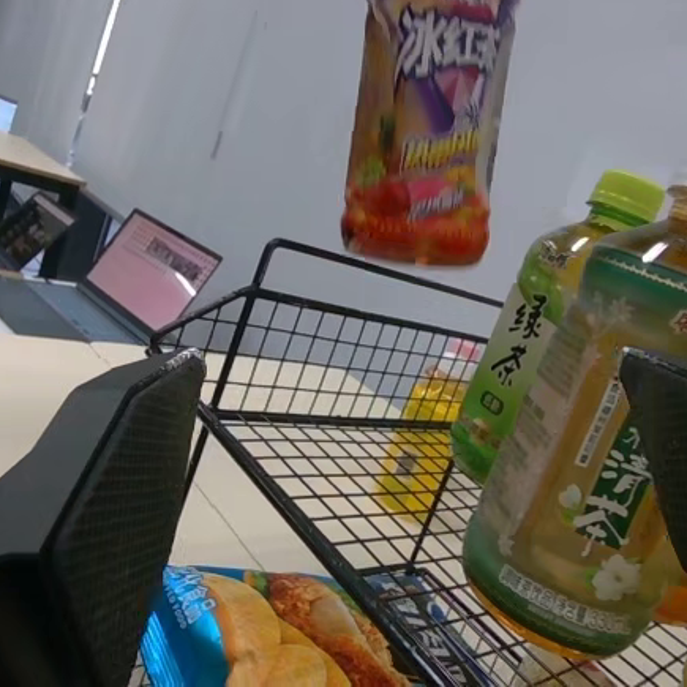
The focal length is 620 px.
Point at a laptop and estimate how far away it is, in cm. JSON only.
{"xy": [152, 269], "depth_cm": 126.1}
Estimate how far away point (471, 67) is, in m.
0.20
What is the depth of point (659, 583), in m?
0.18
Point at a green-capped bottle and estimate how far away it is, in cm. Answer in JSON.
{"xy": [626, 201], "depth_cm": 28.1}
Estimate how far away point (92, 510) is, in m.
0.06
